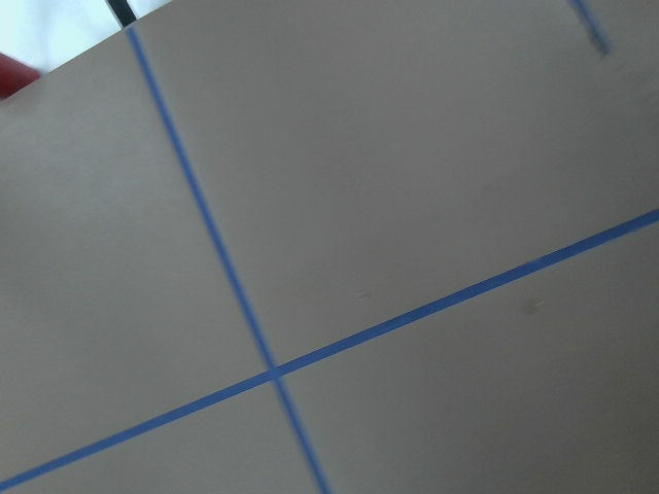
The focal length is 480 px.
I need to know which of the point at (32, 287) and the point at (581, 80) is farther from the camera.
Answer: The point at (32, 287)
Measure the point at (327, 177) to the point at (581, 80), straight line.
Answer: 22.4 cm
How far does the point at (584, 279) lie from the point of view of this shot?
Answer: 37.7 cm
